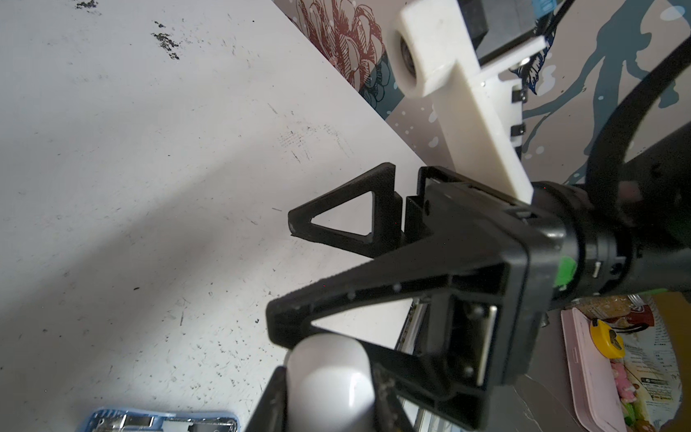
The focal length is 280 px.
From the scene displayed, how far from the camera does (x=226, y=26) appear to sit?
45.4 centimetres

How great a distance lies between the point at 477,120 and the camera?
0.375 feet

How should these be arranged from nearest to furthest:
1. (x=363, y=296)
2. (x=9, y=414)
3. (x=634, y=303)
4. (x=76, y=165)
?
(x=363, y=296), (x=9, y=414), (x=76, y=165), (x=634, y=303)

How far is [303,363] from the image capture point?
0.075m

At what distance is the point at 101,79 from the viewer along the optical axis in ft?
0.983

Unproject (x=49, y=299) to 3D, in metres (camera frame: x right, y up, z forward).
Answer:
(-0.231, -0.061, 0.199)

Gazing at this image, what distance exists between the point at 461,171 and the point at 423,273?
80 millimetres

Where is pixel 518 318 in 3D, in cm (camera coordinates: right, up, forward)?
(4.9, -2.7, 8.2)

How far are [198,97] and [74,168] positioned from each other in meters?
0.168

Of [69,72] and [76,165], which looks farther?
[69,72]

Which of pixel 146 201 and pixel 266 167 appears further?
pixel 266 167

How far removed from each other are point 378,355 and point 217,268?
0.750 feet

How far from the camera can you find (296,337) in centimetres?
9.9

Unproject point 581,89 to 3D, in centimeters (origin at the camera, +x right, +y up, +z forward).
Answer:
(37.2, 18.7, 47.0)

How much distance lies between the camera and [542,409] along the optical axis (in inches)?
17.41

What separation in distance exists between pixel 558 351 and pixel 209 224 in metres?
0.632

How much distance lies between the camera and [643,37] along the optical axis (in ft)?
1.344

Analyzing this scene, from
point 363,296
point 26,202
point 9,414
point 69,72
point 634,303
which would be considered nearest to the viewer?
point 363,296

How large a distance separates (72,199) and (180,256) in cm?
10.4

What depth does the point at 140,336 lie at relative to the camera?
0.220 m

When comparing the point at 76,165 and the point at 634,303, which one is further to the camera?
the point at 634,303

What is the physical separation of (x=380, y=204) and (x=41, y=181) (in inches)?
11.70

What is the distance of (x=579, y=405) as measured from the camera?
47.5 cm
